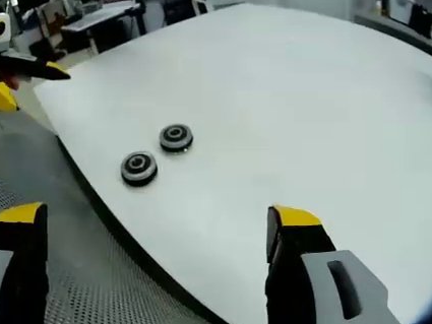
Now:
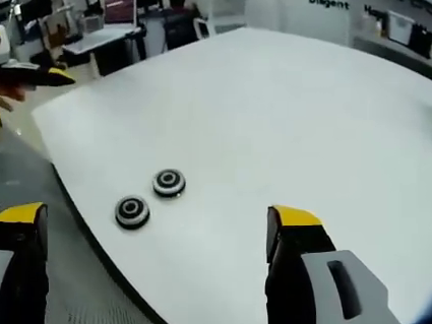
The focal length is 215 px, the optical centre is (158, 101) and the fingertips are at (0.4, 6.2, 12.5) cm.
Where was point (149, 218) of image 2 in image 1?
[157, 174]
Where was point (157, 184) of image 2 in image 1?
[163, 139]
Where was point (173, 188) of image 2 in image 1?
[180, 142]
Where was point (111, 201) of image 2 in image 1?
[117, 159]
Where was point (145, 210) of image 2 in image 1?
[153, 165]
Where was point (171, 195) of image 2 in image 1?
[178, 150]
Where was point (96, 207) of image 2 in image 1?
[101, 168]
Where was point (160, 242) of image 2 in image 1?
[167, 202]
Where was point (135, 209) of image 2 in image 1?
[142, 164]
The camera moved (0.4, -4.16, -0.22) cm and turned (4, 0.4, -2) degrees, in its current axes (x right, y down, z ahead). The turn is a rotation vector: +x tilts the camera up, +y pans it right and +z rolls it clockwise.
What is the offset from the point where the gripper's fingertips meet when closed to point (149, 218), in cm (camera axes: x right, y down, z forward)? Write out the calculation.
Match in image 1: (157, 174)
Lens distortion: too large to triangulate
Depth by eye ≈ 23.9 cm
Right of the camera ≈ -1.1 cm
Down from the camera ≈ 14.6 cm
Offset = (right, down, depth) − fingertips = (-1.1, 14.6, 23.9) − (0.4, 6.2, 12.5) = (-1.5, 8.4, 11.4) cm
Between the fingers? no
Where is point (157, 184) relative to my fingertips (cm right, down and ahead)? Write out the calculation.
Match in image 1: (163, 139)
Lens distortion: too large to triangulate
Depth by eye ≈ 26.6 cm
Right of the camera ≈ -0.2 cm
Down from the camera ≈ 10.8 cm
Offset = (right, down, depth) − fingertips = (-0.2, 10.8, 26.6) − (0.4, 6.2, 12.5) = (-0.6, 4.6, 14.1) cm
Between the fingers? no
